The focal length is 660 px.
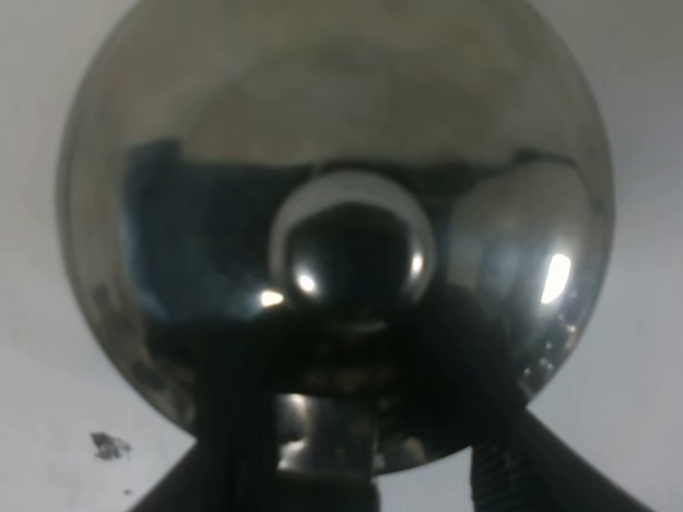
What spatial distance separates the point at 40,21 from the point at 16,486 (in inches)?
5.12

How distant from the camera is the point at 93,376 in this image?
0.610ft

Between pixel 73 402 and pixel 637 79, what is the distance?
0.178 m

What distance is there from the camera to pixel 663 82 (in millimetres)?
178

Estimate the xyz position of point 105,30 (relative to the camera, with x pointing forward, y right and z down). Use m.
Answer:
(0.173, -0.062, -0.059)

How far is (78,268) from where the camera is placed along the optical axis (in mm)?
177

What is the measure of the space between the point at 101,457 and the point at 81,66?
0.368 ft

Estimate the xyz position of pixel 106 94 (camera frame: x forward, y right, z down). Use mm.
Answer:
(169, -60, -41)

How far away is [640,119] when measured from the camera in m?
0.179

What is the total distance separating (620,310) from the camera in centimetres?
18.6

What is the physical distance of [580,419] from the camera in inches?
7.49

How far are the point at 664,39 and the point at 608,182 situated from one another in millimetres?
41

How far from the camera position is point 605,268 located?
0.182 metres

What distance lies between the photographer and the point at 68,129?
17.6cm

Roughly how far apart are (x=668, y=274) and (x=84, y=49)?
0.169m

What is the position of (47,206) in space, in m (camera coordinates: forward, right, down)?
(0.179, -0.080, -0.013)

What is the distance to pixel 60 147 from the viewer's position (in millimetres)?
177

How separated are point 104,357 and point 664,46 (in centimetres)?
17.4
